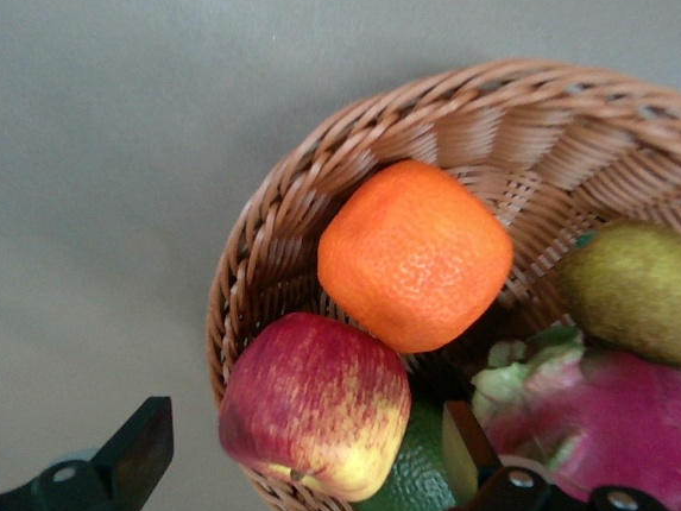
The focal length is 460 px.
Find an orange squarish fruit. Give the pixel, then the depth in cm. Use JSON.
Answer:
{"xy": [414, 254], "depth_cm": 16.2}

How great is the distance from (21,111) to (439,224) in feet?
0.765

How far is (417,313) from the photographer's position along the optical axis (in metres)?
0.168

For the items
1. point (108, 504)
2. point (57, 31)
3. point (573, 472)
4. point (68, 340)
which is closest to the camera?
point (108, 504)

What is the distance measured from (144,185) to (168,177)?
1.5cm

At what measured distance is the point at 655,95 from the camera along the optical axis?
0.157m

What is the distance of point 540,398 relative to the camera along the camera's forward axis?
0.170m

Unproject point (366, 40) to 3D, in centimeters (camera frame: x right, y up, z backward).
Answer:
(1.3, 10.4, -22.1)

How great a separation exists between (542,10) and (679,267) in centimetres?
12.9

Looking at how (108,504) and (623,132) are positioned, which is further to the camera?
(623,132)

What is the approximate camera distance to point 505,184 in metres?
0.217

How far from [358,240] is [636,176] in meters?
0.116

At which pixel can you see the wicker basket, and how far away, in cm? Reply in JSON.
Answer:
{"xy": [525, 131], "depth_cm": 18.0}

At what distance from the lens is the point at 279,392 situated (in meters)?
0.159

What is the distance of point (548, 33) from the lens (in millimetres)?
213

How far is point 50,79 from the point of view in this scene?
240 millimetres

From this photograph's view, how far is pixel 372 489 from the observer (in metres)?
0.168

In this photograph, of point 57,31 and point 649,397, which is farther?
point 57,31

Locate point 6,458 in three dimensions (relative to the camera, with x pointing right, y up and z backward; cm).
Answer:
(-22.1, -13.4, -30.1)
